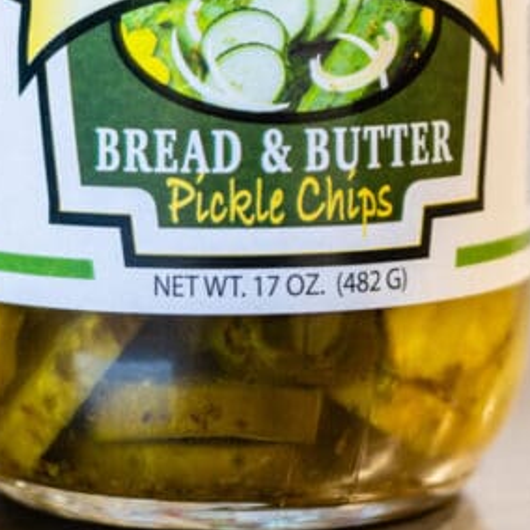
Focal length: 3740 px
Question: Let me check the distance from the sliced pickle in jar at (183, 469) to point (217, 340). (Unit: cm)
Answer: 2 centimeters

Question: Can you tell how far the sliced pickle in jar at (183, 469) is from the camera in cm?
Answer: 52 centimeters

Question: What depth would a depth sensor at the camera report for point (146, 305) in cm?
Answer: 51 centimeters

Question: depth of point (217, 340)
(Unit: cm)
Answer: 51 centimeters

